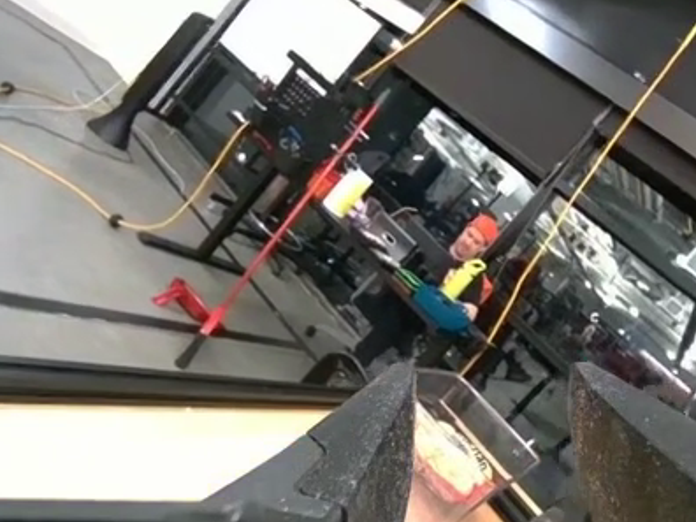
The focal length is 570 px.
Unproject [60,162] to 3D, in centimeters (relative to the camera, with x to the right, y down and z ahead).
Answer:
(-130.1, -44.8, 286.4)

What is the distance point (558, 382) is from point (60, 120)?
3.141 metres

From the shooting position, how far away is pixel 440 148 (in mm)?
3581

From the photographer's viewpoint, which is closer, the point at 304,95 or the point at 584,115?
the point at 304,95

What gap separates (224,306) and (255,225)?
1169 mm

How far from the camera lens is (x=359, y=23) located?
3.686m

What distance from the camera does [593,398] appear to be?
85mm

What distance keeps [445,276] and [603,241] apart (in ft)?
4.254

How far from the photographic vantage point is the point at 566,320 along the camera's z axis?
3.281 meters

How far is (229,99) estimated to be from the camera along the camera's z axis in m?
4.002

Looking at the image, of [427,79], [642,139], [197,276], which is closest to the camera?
[197,276]

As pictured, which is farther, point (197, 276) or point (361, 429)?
point (197, 276)

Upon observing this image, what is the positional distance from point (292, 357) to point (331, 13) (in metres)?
2.264

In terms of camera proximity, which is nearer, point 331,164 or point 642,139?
point 331,164

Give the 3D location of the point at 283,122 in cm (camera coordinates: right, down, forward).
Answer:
(-24.9, -56.3, 241.1)

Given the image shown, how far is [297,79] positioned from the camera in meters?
2.375

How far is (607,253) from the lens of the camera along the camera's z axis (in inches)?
126.79

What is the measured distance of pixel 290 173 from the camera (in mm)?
2435

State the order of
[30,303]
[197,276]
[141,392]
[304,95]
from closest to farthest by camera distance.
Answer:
[141,392]
[30,303]
[304,95]
[197,276]

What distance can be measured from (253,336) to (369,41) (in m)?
2.100

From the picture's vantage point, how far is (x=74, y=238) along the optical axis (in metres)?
2.420

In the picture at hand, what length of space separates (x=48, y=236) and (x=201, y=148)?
6.136ft

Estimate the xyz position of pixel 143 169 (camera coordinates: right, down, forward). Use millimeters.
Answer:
(-1170, -528, 3561)
